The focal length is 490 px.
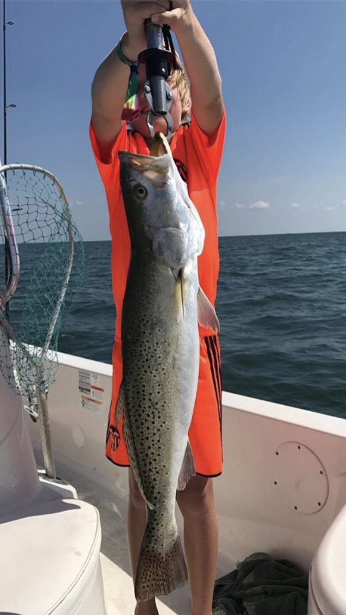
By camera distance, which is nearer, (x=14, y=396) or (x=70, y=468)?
(x=14, y=396)

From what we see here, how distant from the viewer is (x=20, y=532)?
7.32 feet

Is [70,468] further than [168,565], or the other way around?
[70,468]

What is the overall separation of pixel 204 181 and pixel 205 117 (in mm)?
293

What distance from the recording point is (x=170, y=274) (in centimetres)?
160

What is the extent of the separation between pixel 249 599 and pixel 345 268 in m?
24.4

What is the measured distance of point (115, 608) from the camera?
290 centimetres

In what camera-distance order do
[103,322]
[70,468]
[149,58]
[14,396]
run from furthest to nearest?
[103,322] → [70,468] → [14,396] → [149,58]

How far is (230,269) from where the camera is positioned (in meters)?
26.6

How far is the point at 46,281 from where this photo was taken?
3.42 meters

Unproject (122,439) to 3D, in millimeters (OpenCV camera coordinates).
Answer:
(-240, 620, 2309)

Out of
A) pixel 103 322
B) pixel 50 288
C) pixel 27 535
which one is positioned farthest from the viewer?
pixel 103 322

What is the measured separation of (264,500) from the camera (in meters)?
2.95

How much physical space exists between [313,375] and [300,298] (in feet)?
26.8

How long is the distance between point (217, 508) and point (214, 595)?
496 millimetres

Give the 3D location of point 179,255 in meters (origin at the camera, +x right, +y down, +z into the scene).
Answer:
(0.02, -0.17, 1.59)

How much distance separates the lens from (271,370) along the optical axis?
8.91 m

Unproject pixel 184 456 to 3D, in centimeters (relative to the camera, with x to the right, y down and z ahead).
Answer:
(4, 54, 176)

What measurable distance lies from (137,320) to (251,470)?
174cm

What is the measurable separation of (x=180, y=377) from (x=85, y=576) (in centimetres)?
96

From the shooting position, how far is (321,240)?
62750mm

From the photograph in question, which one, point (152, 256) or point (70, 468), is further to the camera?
point (70, 468)

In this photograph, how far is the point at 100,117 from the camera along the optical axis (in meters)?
2.14
